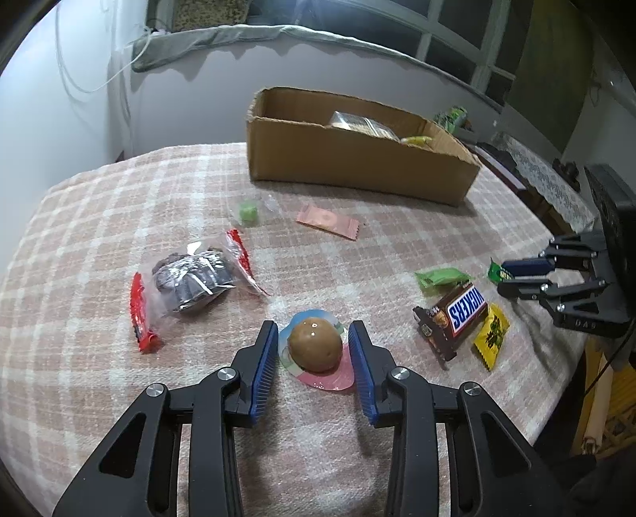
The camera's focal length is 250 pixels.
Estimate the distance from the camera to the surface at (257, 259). around 163 mm
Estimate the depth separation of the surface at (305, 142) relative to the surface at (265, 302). around 49 mm
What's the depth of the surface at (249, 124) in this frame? around 177 mm
